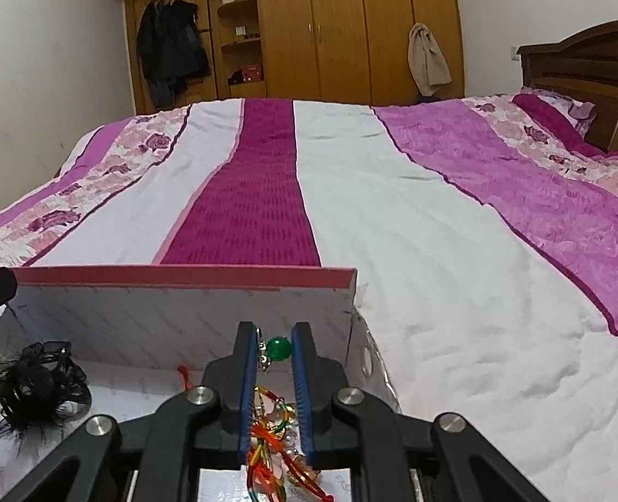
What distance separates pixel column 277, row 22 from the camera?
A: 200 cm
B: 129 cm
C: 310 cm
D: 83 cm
A

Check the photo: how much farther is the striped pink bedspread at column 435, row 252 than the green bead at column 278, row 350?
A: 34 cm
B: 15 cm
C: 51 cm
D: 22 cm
D

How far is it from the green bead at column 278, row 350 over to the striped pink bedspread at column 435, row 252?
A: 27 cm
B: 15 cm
A

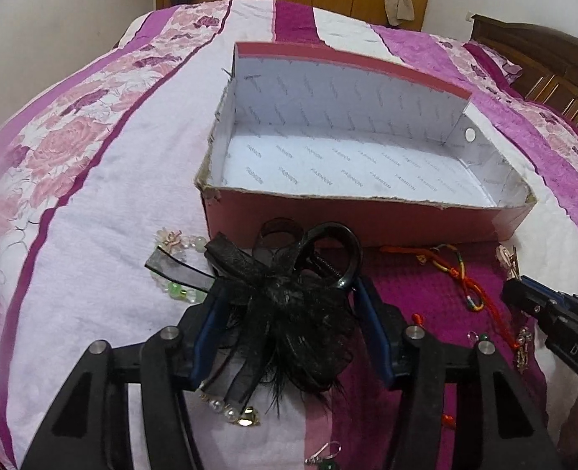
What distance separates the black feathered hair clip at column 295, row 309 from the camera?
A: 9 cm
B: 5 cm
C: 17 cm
A

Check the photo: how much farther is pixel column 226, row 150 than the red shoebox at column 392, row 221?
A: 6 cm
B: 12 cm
A

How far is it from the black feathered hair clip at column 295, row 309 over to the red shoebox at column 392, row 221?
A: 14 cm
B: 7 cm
B

